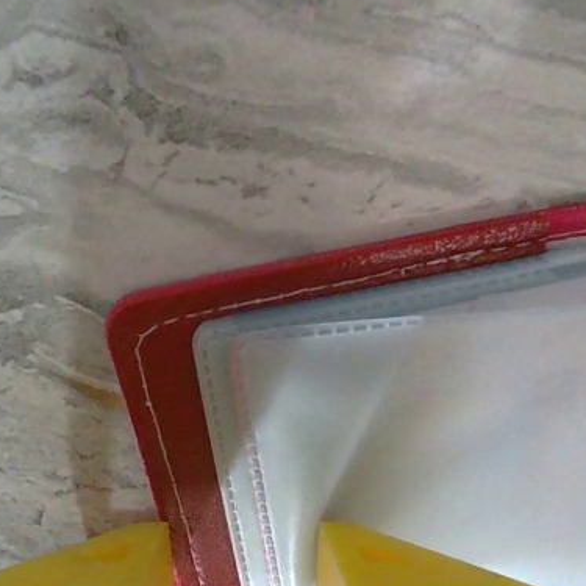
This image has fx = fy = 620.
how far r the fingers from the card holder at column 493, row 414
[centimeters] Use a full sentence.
Measured at the fingertips, my distance to the card holder at column 493, row 414 is 4.3 cm.

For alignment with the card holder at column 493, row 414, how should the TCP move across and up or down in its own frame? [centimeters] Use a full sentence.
In the gripper frame, pointing the fingers straight at the card holder at column 493, row 414 calls for a shift of 3.6 cm right and 2.2 cm up.

